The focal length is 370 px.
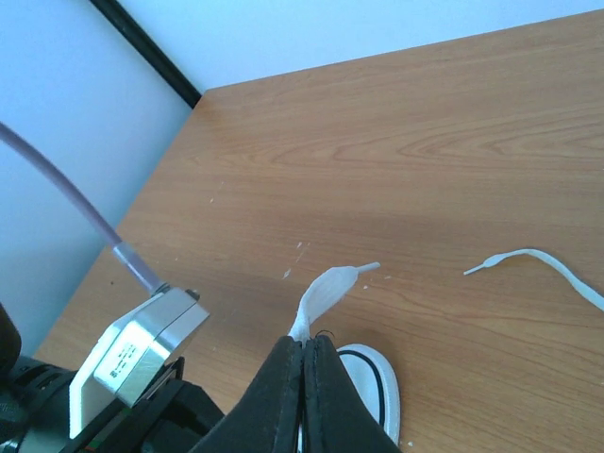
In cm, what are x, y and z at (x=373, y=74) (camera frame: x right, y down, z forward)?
(10.6, -22.8, 55.4)

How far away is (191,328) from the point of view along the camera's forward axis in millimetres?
171

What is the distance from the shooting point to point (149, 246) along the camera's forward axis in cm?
60.3

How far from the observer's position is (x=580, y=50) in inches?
15.64

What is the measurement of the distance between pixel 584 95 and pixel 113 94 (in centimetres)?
75.5

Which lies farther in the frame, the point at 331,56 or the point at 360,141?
the point at 331,56

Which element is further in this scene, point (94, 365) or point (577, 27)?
point (577, 27)

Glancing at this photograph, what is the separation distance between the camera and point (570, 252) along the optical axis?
0.984 feet

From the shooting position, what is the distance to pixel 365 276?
0.382m

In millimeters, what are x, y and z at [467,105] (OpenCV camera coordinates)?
(195, -143, 434)

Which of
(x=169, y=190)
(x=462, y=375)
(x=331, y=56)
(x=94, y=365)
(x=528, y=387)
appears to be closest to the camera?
(x=94, y=365)

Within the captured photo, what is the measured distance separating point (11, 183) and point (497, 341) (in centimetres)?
72.6

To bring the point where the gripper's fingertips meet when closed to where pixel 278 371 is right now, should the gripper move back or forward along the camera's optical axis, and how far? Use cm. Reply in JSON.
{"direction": "back", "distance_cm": 2.2}

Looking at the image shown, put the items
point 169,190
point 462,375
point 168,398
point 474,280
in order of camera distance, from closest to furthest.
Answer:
point 168,398 → point 462,375 → point 474,280 → point 169,190

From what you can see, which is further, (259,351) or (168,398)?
(259,351)

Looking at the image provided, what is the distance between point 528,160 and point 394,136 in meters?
0.157

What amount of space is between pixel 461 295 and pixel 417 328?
0.049 meters

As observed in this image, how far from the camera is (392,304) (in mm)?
351

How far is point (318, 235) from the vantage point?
1.449ft

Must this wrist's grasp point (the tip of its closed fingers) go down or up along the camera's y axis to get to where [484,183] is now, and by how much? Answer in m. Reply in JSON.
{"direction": "up", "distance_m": 0.076}

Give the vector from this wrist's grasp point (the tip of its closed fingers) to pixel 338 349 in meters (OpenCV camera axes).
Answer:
(0.030, 0.074, 0.226)

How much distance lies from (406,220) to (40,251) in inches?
24.60

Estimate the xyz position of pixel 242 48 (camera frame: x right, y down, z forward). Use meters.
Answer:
(-0.111, -0.326, 0.676)

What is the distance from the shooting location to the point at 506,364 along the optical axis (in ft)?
0.924

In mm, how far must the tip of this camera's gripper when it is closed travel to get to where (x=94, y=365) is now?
117

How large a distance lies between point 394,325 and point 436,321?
0.122 feet

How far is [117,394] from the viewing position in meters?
0.160
